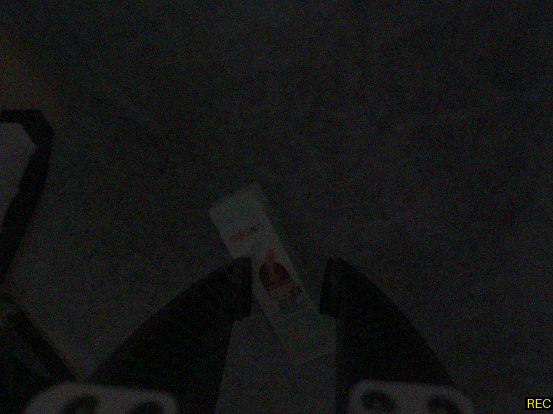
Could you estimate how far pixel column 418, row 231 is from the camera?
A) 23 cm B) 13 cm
B)
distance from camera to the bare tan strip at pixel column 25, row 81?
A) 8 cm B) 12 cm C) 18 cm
B)
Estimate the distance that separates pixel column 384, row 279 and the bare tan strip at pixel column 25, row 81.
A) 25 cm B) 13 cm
B)
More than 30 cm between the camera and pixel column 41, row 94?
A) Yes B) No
B)
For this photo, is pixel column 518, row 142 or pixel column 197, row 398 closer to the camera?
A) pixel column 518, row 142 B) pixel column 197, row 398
B)
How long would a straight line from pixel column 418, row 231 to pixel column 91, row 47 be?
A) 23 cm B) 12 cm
B)
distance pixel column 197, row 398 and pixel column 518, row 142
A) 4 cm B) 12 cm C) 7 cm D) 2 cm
B)
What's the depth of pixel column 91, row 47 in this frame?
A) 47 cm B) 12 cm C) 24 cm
B)
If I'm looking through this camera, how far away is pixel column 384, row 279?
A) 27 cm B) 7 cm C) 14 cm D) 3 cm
C)
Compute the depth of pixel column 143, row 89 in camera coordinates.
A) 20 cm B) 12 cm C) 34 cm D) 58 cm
B)
